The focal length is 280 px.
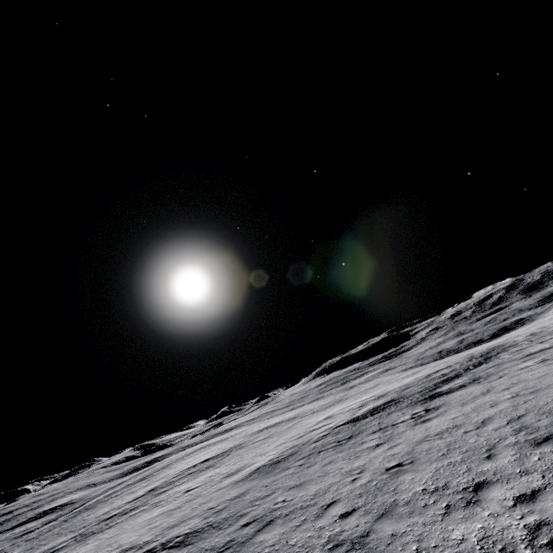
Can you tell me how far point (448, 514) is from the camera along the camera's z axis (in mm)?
5625

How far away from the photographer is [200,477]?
22.4 metres

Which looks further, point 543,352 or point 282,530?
point 543,352

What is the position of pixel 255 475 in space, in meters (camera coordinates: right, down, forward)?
(-1.18, 11.06, 15.36)

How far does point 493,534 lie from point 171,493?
2334cm

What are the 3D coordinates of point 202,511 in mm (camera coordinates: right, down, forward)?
(-3459, 11024, 12945)

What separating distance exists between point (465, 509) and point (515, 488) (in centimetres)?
107

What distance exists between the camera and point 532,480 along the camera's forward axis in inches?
217

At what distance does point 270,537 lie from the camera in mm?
7820

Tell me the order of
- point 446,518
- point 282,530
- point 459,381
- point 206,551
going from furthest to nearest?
point 459,381 → point 206,551 → point 282,530 → point 446,518

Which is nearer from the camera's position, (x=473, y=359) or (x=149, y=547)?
(x=149, y=547)

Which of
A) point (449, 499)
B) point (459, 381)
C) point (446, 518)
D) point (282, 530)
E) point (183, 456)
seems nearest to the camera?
point (446, 518)

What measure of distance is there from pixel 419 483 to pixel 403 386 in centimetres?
1799

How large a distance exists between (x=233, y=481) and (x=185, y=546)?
684 cm

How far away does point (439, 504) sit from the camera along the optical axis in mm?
6055

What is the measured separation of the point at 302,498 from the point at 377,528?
13.3 feet

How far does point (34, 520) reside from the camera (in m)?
57.2

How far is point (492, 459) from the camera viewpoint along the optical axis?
22.4 ft

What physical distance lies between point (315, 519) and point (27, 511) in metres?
105

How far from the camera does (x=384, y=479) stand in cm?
823

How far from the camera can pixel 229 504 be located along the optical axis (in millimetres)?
12305

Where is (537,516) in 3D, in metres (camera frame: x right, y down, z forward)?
(4.40, 4.03, 4.65)

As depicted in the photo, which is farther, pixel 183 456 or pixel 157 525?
pixel 183 456
